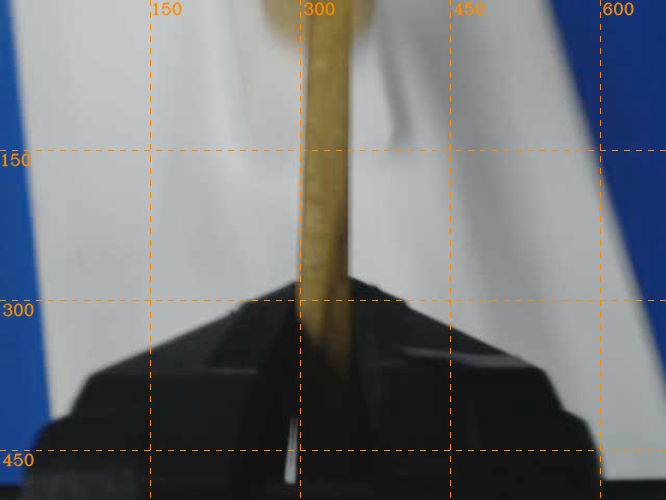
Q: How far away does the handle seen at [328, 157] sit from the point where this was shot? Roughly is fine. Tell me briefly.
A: Roughly 13 centimeters from the viewpoint.
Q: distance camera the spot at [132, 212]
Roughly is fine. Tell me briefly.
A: About 28 centimeters.
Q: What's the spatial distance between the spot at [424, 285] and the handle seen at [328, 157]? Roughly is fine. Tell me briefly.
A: Estimated: 15 centimeters.
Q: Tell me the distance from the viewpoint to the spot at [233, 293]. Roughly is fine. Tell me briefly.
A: It's roughly 27 centimeters from the lens.
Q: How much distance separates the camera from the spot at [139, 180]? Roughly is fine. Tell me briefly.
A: I'd say 29 centimeters.
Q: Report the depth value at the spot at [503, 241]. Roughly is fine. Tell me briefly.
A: 29 centimeters, roughly.
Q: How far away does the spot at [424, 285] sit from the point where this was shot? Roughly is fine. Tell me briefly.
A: The depth is 28 centimeters.
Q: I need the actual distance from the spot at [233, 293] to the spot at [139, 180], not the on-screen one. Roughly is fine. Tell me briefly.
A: Approximately 6 centimeters.
